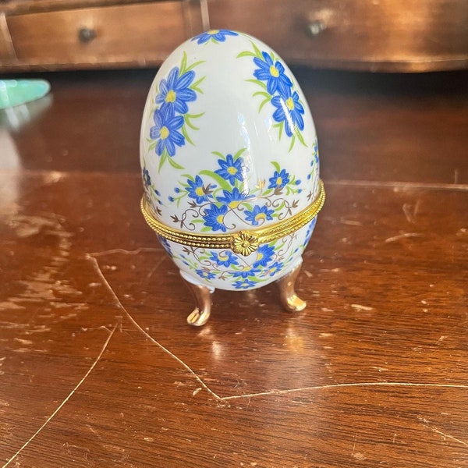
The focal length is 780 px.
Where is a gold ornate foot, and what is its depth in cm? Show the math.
Pixel: (200, 304)
Endpoints: (198, 285), (200, 326)
Apparent size = √((200 - 198)² + (326 - 285)²) = 41 px
Real size ≈ 1.6 cm
Distance = focal length · real size / apparent size = 780 · 1.6 / 41 = 30.4 cm
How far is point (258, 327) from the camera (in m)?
0.297
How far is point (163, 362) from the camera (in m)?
0.284
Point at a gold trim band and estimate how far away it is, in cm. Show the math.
Pixel: (237, 238)
Endpoints: (159, 235), (320, 210)
Apparent size = √((320 - 159)² + (235 - 210)²) = 163 px
Real size ≈ 5.6 cm
Distance = focal length · real size / apparent size = 780 · 5.6 / 163 = 26.8 cm
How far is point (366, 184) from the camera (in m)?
0.384
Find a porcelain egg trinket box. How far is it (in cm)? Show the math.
Pixel: (231, 168)
Endpoints: (217, 32), (242, 287)
Apparent size = √((242 - 217)² + (287 - 32)²) = 256 px
Real size ≈ 8.5 cm
Distance = focal length · real size / apparent size = 780 · 8.5 / 256 = 25.9 cm
